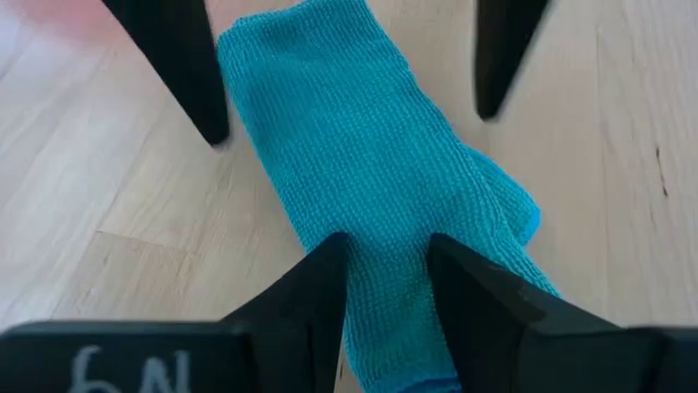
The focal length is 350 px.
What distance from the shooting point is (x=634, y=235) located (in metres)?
0.127

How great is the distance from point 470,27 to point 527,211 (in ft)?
0.338

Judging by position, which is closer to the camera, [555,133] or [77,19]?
[555,133]

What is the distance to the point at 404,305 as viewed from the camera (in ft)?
0.346

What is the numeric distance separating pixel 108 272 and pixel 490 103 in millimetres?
147

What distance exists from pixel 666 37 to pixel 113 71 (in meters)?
0.267

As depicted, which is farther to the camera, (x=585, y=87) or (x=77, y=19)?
(x=77, y=19)

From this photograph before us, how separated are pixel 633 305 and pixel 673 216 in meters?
0.040

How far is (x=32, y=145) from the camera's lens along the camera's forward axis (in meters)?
0.157

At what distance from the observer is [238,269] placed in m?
0.129

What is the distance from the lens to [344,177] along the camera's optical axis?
12.1 cm

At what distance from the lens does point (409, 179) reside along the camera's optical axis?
0.388 feet

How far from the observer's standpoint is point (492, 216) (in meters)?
0.109

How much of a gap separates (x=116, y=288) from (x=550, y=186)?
0.168 meters

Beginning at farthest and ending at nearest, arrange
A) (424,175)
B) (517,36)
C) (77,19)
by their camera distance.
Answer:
(77,19)
(424,175)
(517,36)

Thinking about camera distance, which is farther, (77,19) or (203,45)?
(77,19)

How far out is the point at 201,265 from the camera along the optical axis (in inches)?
5.12

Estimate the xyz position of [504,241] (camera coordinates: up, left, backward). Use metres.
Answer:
(-0.013, -0.046, -0.105)

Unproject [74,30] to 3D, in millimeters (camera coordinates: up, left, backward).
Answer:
(90, 148, -187)

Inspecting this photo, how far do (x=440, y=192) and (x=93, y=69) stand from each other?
7.09 inches

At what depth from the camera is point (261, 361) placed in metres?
0.046

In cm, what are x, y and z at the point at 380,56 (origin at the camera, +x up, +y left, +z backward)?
(5.6, -1.2, -14.1)

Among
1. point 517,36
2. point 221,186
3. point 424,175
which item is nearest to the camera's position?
point 517,36
